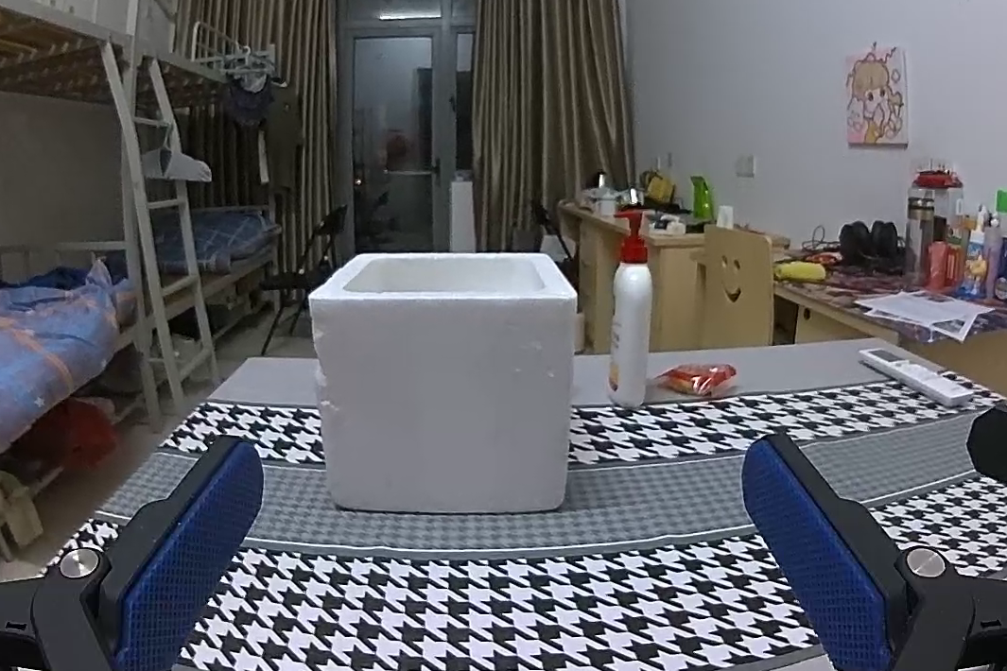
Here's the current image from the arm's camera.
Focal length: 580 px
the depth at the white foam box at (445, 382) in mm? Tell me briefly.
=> Around 369 mm.
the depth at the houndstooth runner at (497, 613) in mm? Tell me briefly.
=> Around 287 mm.
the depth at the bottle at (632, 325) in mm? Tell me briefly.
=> Around 562 mm.
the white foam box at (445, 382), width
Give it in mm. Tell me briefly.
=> Probably around 168 mm.
